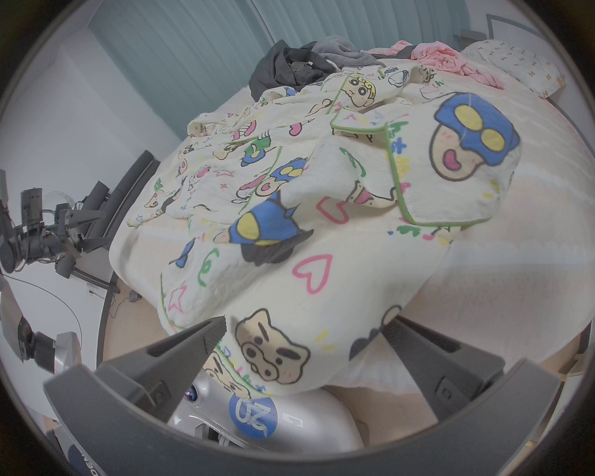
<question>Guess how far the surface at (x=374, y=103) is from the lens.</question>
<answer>Approx. 12.4 centimeters.</answer>
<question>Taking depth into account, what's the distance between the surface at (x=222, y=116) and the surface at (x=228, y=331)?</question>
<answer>Approx. 44.9 centimeters.</answer>
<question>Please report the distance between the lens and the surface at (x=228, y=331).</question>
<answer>Approx. 8.9 centimeters.</answer>
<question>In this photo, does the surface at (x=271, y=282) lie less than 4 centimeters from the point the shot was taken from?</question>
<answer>No.</answer>
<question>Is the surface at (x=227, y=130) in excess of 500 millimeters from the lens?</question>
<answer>No.</answer>
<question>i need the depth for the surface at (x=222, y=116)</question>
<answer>Approx. 31.6 centimeters.</answer>
